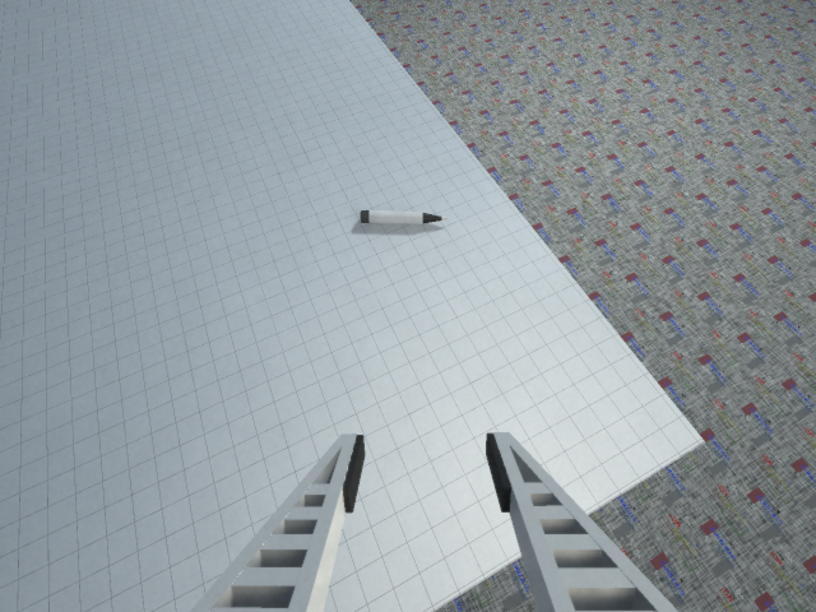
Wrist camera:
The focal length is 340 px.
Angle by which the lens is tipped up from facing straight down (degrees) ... 25
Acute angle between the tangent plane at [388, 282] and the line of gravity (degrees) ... 90
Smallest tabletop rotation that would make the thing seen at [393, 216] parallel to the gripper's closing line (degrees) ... 3
